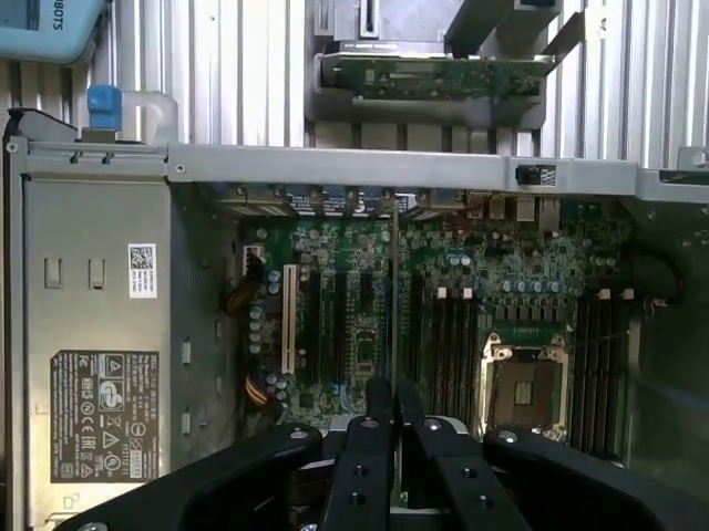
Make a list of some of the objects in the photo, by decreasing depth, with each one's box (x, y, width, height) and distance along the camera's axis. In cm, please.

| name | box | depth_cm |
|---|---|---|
| green motherboard | [242, 198, 389, 233] | 35.5 |
| light blue plastic device | [0, 0, 111, 64] | 31.7 |
| open metal computer case | [0, 0, 709, 531] | 29.0 |
| blue plastic clamp | [88, 85, 34, 47] | 20.2 |

